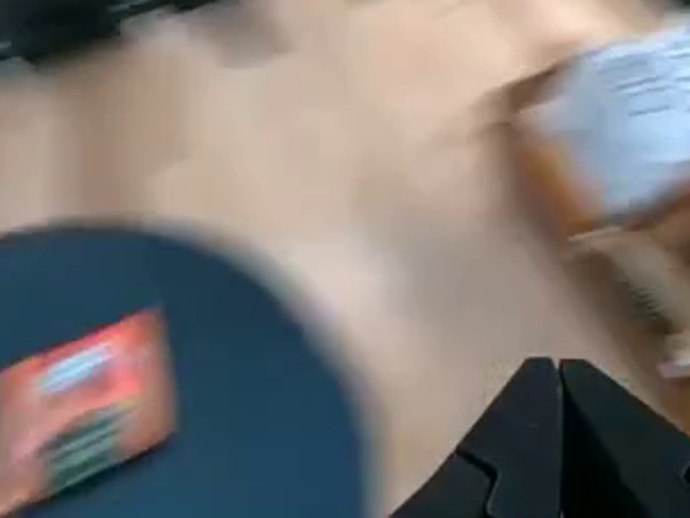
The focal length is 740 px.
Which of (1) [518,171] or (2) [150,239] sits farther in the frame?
(2) [150,239]

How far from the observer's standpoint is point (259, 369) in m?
0.33

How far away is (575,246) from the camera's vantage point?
28.5 cm

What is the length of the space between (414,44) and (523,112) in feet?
0.55

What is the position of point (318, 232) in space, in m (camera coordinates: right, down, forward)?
(-0.011, -0.013, 0.377)

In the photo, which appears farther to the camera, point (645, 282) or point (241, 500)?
point (241, 500)

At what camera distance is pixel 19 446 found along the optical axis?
34.3cm

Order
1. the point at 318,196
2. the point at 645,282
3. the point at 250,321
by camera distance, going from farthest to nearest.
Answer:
the point at 318,196 > the point at 250,321 > the point at 645,282

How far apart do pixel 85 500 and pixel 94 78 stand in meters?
0.31

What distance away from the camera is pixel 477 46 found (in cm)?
44.4

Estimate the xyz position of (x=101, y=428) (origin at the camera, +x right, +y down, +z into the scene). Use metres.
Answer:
(-0.100, 0.072, 0.336)

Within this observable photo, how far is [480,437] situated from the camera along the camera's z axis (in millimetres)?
76

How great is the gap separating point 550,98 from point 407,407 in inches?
5.61

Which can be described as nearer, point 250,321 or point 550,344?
point 550,344

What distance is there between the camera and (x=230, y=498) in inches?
11.62

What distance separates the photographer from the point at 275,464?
299 mm

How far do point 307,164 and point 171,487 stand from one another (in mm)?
184

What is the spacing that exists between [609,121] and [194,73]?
1.013 ft

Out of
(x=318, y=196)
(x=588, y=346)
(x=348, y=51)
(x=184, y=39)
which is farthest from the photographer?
(x=184, y=39)

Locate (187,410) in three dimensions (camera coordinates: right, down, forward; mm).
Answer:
(-64, 64, 329)

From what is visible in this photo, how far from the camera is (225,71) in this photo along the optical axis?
49.8 centimetres

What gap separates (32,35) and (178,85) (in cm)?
12.7

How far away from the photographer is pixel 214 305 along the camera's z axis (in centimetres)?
36.4
